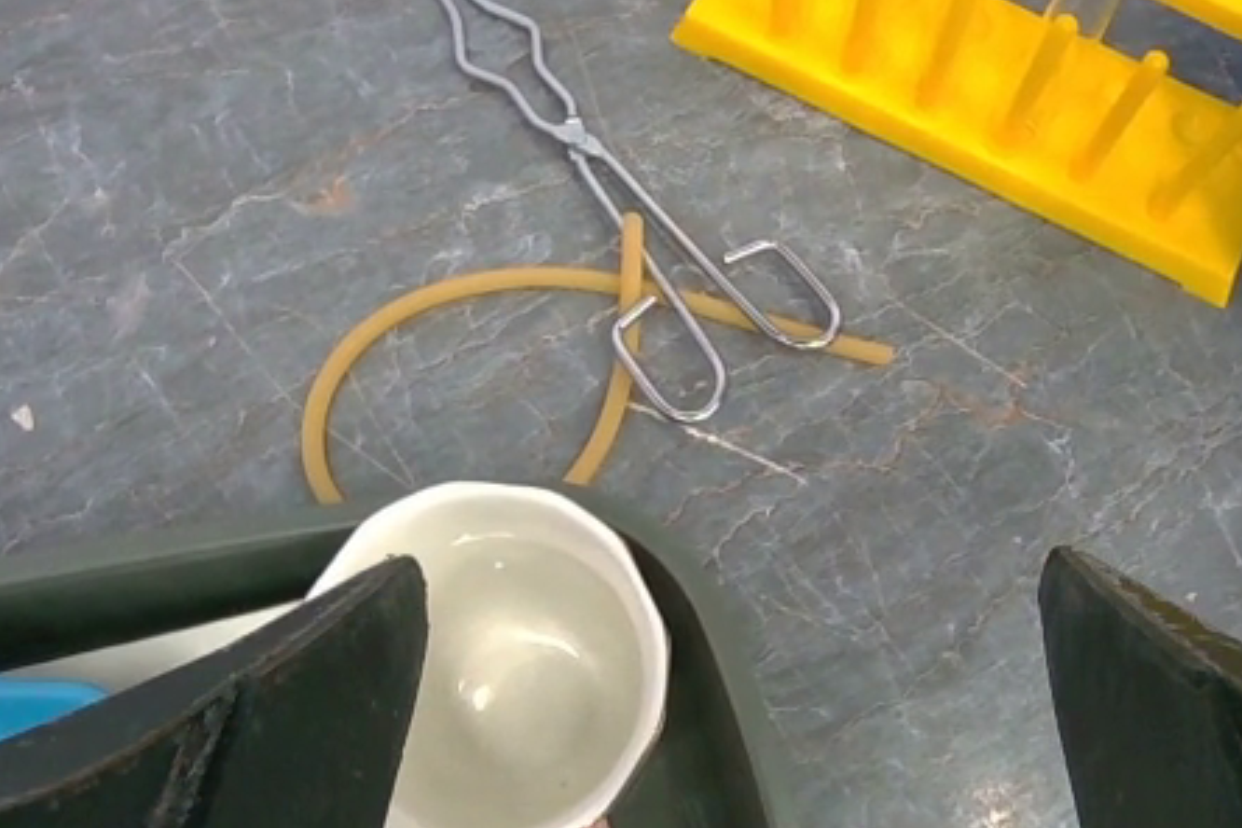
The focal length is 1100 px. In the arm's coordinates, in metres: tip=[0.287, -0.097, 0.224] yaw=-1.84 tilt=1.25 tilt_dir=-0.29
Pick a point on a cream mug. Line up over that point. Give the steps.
Cream mug: at (507, 667)
Where the gripper would land: (701, 734)
Gap right in the picture: about -0.045 m
Gap up in the picture: about 0.006 m
Picture right, in the arm's axes = (cos(yaw), sin(yaw)) = (cos(-1.84), sin(-1.84)) = (-0.266, -0.964)
Picture up, in the arm's axes = (-sin(yaw), cos(yaw)) = (0.964, -0.266)
Move = gap right * picture right + gap up * picture up = -0.045 * (-0.266, -0.964) + 0.006 * (0.964, -0.266) = (0.018, 0.042) m
New position = tip + move = (0.287, -0.097) + (0.018, 0.042) = (0.305, -0.055) m
Distance to move = sqrt(0.018^2 + 0.042^2) = 0.046 m
Already lined up (within 0.02 m)? 0.046 >= 0.02, so no
